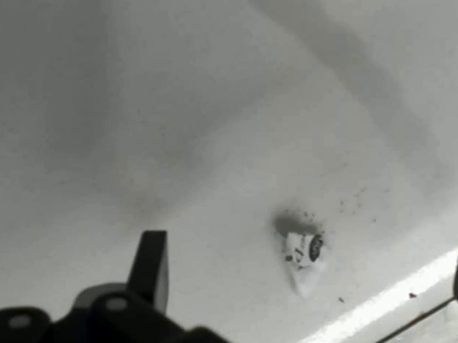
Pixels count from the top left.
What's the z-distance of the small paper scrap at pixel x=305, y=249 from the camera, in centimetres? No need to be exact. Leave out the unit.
18
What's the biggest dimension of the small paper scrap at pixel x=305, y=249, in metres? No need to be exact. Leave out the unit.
0.02
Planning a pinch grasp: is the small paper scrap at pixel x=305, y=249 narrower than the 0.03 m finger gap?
Yes.
